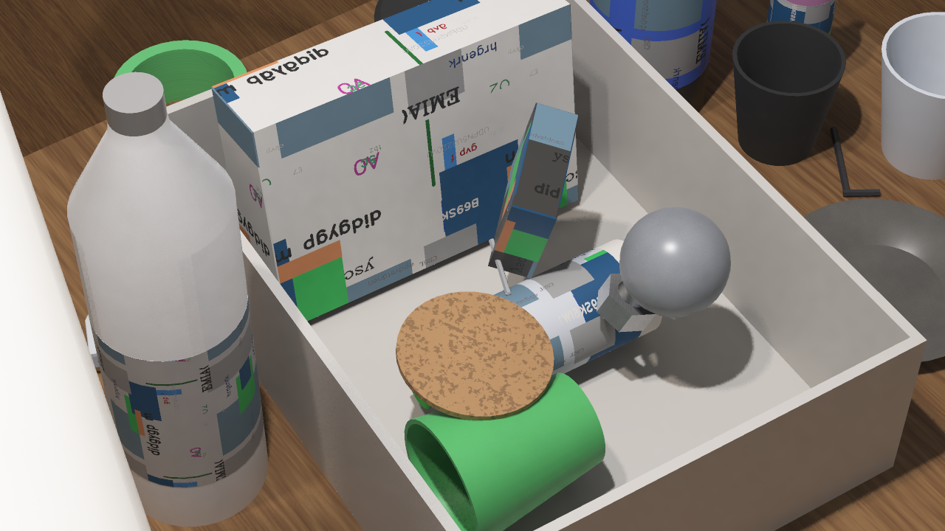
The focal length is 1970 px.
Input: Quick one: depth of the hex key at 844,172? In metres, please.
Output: 1.37
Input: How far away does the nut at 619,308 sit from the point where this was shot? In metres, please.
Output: 1.19
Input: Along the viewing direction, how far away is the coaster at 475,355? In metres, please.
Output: 1.15
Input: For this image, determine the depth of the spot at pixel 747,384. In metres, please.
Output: 1.25
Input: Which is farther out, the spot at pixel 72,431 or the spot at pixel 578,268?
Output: spot at pixel 578,268
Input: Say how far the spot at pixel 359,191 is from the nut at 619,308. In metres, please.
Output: 0.18
